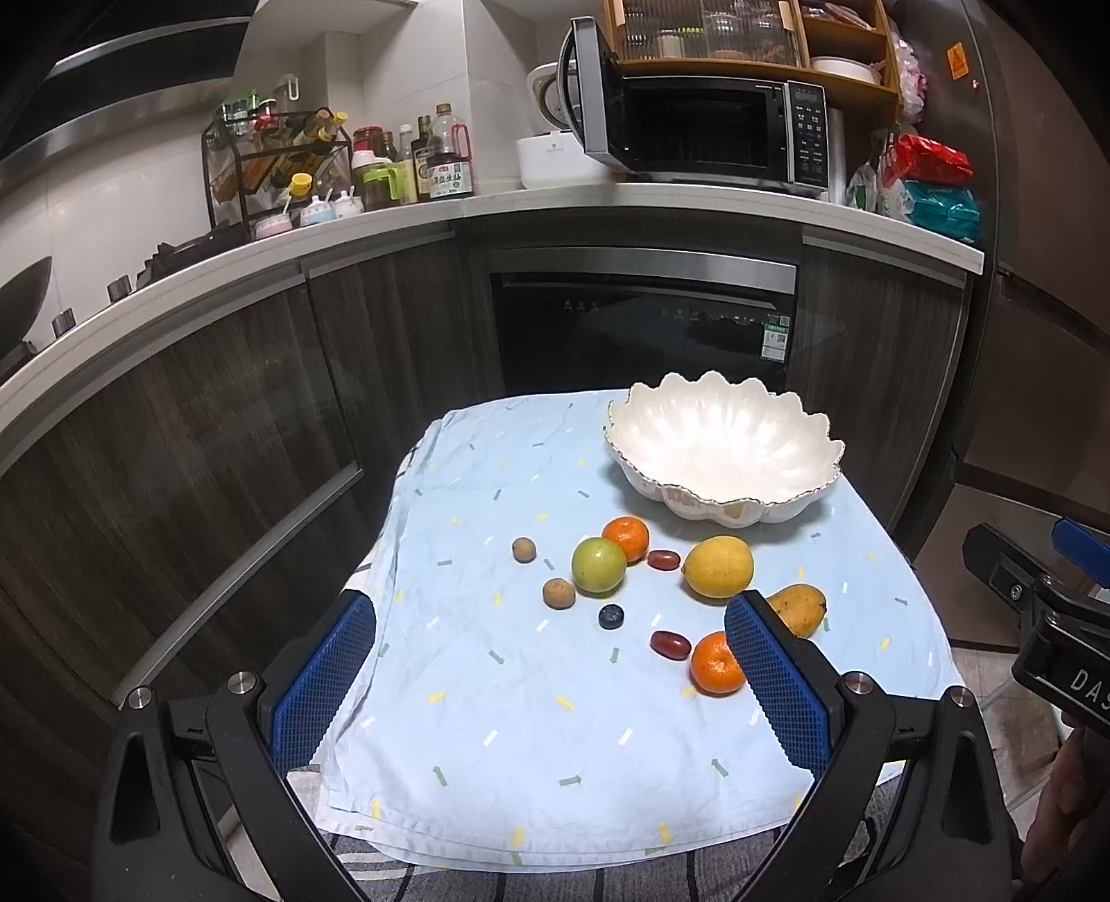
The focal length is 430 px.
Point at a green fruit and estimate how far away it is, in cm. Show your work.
Pixel: (599, 562)
Opposite edges: (571, 565), (626, 565)
Span in pixels = 626 - 571 = 55 px
Actual span: about 4.7 cm
Depth = focal length * actual span / span in pixels = 430 * 4.7 / 55 = 36.7 cm
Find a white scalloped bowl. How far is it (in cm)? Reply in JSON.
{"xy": [714, 449], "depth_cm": 52.8}
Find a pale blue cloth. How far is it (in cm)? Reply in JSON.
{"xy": [510, 734], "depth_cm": 26.3}
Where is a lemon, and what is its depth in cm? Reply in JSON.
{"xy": [719, 568], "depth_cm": 32.6}
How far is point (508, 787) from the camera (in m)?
0.228
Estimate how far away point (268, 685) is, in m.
0.064
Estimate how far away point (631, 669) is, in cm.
30.1
